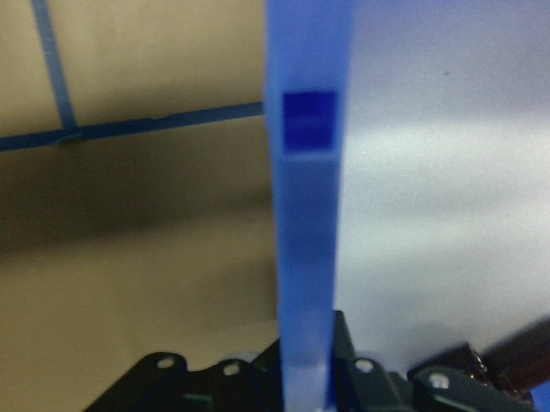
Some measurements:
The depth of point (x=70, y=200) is 11.9 inches.
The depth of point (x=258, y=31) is 11.0 inches.
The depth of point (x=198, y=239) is 12.8 inches.
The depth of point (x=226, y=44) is 11.0 inches.
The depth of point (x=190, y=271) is 13.1 inches.
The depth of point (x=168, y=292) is 13.3 inches.
